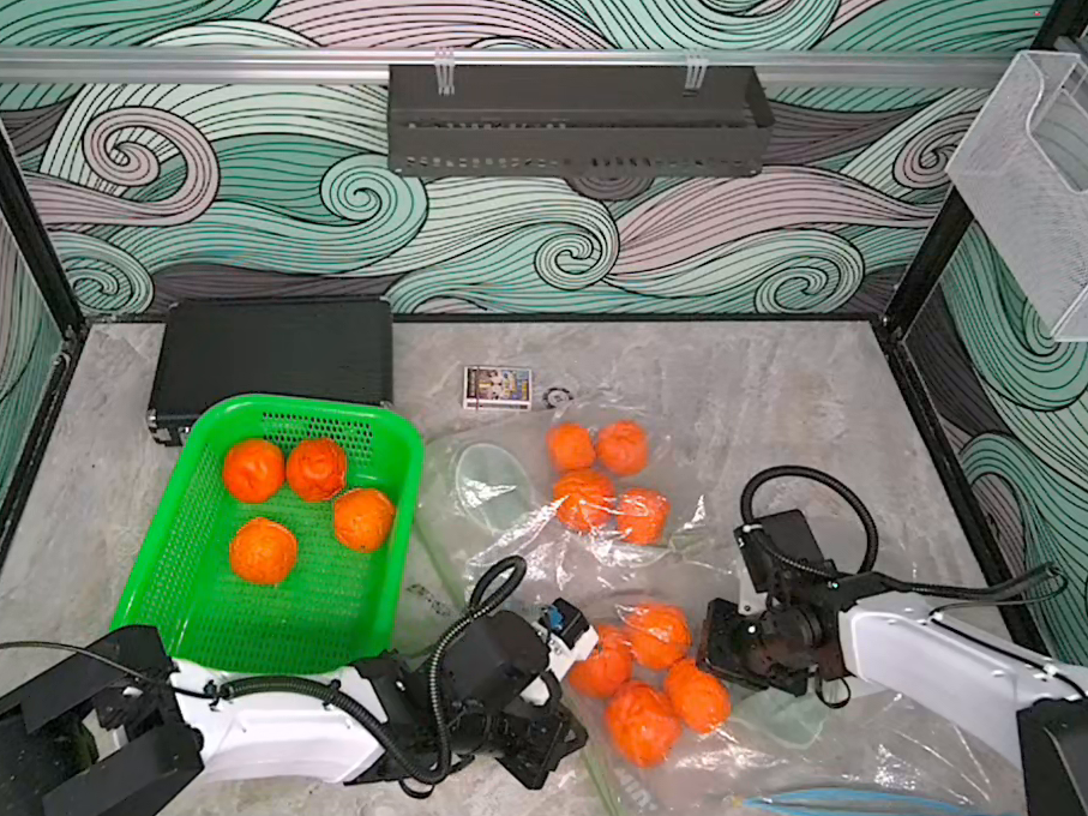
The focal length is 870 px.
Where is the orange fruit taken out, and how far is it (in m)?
(256, 468), 0.987 m
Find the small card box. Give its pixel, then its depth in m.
(486, 388), 1.135 m
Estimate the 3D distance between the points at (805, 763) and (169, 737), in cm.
64.1
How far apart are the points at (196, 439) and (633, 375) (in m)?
0.57
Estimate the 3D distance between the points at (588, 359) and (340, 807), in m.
0.65
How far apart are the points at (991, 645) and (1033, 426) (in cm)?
59.5
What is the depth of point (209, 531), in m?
1.00
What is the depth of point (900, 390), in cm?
117.6
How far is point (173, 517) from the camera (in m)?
0.93
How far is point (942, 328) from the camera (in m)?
1.18
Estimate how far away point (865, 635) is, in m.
0.63
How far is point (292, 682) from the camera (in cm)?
55.7
